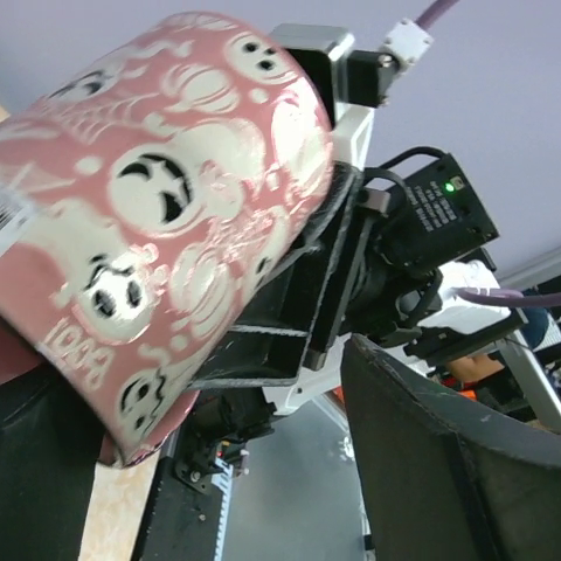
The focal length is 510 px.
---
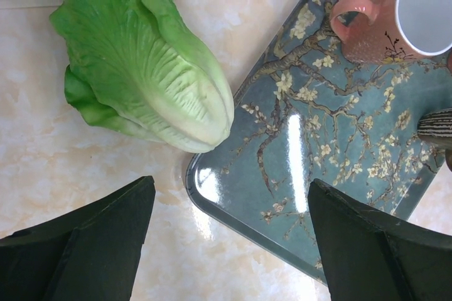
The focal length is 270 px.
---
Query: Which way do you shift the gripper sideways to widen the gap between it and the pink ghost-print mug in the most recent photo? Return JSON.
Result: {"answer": "left"}
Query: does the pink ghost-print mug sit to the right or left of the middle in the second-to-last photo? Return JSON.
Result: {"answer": "left"}
